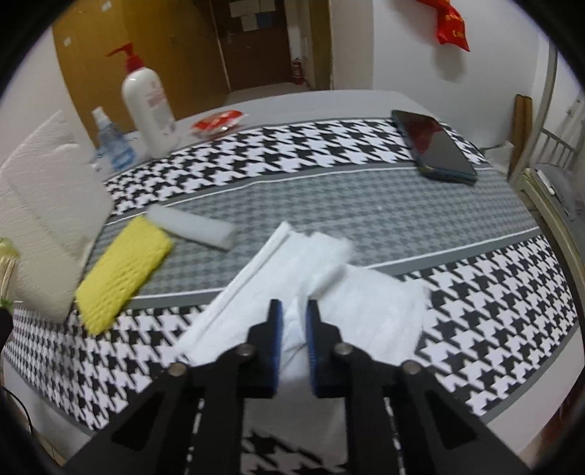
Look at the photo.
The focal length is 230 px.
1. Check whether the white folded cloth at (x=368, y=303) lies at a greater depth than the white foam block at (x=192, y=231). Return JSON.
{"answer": false}
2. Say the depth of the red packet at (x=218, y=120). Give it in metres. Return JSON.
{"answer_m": 0.267}
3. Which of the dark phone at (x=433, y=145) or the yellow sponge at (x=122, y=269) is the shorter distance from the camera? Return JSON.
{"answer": "yellow sponge"}
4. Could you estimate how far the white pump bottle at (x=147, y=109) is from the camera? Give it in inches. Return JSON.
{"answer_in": 8.3}
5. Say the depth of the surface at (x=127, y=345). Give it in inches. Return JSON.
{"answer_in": 4.9}
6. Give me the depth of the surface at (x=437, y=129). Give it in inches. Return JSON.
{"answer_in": 9.2}
